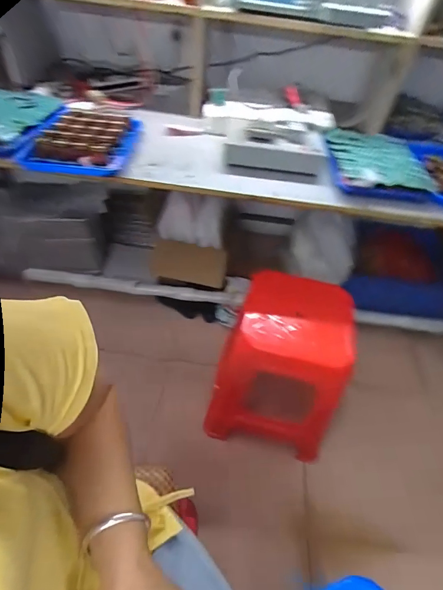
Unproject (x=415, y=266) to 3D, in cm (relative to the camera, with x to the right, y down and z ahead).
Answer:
(105.0, -15.5, 184.9)

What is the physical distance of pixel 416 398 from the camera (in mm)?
1386

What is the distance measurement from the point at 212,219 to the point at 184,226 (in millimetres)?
137

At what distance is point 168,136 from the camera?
106.3cm

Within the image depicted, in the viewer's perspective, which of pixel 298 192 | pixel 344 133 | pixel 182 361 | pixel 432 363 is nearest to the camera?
pixel 298 192

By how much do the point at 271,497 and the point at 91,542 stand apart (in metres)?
0.91

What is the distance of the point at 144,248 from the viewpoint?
181.5 cm

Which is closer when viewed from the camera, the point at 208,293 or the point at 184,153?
the point at 184,153

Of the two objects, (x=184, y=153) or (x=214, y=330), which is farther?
(x=214, y=330)

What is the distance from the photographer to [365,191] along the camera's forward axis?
88.9cm

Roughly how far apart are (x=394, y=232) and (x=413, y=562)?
1.40 metres

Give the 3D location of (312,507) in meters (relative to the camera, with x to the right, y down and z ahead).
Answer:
(0.268, 0.626, 1.008)

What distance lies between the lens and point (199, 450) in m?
1.12

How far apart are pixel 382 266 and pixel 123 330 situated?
1.42 m

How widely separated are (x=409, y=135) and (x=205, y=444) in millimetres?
1279

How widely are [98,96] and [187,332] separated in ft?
3.04

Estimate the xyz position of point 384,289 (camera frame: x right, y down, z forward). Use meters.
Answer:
(0.653, -0.020, 1.371)

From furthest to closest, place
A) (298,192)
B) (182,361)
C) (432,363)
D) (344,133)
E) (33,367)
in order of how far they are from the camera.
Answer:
1. (432,363)
2. (182,361)
3. (344,133)
4. (298,192)
5. (33,367)

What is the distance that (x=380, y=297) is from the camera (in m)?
1.39

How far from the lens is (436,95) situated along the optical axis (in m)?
1.15

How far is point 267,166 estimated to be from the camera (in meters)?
0.96

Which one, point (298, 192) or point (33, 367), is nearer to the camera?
point (33, 367)

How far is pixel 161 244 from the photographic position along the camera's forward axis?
1807 millimetres
